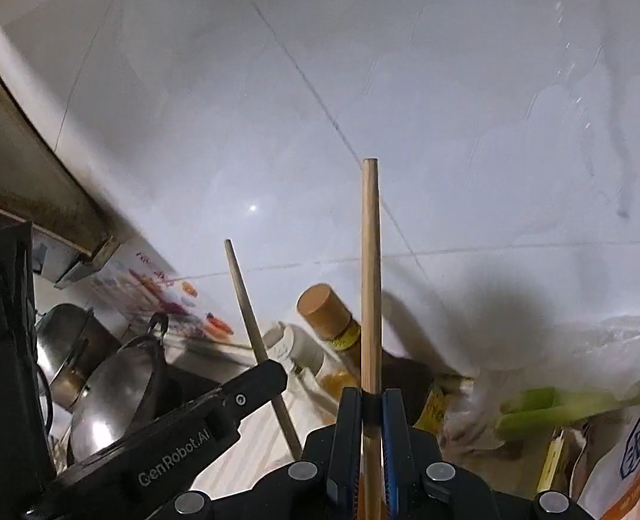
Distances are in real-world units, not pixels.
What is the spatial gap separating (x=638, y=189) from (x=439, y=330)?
189 mm

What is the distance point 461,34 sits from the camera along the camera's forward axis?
0.380 feet

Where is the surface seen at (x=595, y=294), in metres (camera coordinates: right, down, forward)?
(0.154, 0.015, 0.164)

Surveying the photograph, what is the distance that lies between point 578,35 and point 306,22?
0.368ft

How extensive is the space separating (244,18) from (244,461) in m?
0.53

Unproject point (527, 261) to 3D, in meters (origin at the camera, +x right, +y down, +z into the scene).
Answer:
(0.113, -0.002, 0.179)

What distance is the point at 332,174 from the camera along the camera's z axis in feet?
0.69

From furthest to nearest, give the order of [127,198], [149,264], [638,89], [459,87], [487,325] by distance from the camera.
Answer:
[149,264] > [127,198] > [487,325] > [459,87] > [638,89]

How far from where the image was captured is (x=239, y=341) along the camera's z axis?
1.871 feet

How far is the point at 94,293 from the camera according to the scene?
104.1 cm

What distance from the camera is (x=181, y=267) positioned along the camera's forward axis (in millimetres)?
447

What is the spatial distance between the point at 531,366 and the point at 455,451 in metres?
0.17

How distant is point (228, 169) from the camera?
0.825ft

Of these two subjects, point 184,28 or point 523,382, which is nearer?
point 184,28

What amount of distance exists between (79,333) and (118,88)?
734 mm

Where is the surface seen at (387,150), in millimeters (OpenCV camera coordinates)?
(32, -56, 178)

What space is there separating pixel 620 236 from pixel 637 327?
0.07 m

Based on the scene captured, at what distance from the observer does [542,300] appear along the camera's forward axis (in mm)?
191

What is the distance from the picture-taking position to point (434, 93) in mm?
142

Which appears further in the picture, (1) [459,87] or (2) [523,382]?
(2) [523,382]

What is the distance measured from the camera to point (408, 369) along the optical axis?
1.127ft

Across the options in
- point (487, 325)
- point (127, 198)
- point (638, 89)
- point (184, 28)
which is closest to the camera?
point (638, 89)

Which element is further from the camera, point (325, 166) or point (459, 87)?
point (325, 166)
